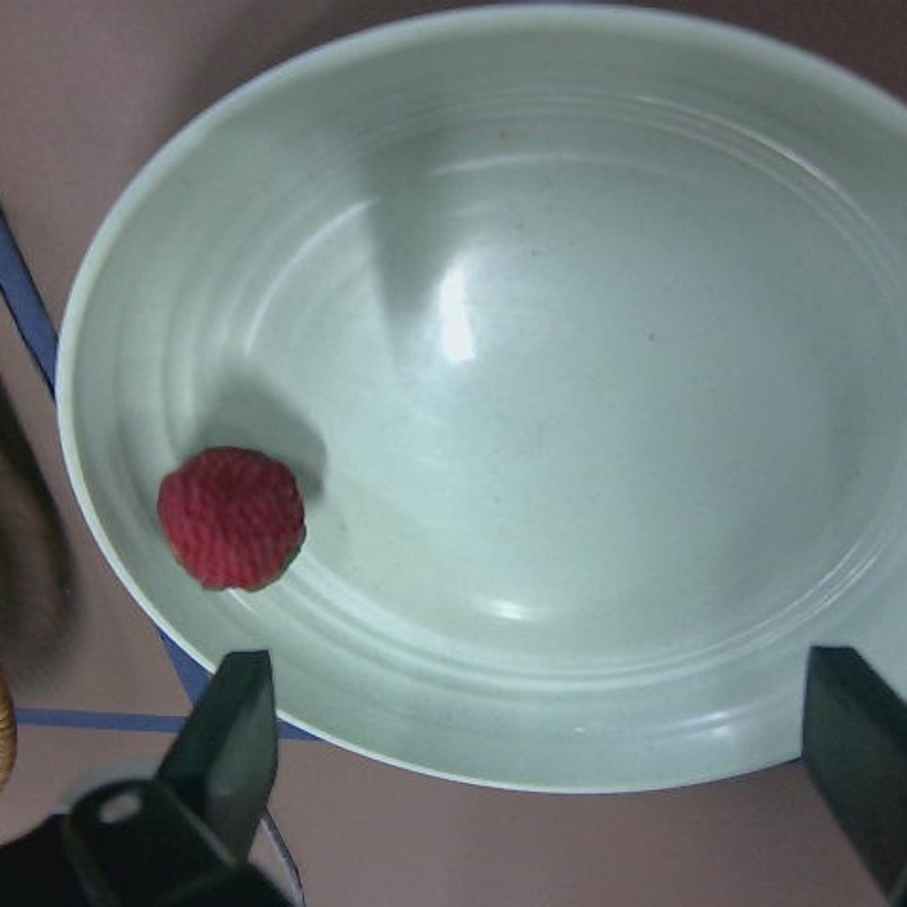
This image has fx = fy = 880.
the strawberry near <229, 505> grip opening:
3.1 centimeters
